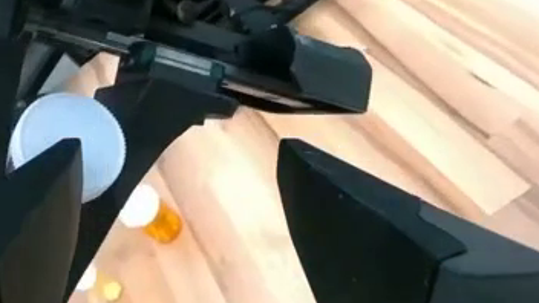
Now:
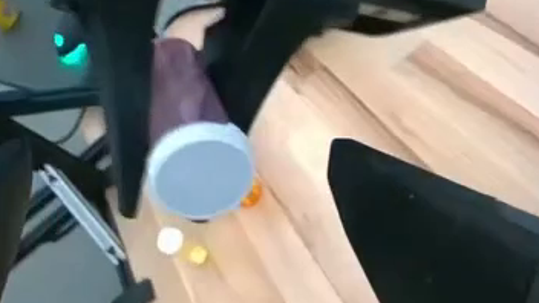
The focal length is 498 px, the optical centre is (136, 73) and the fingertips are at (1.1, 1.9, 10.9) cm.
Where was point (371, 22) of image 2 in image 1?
[266, 103]
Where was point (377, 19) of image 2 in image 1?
[271, 101]
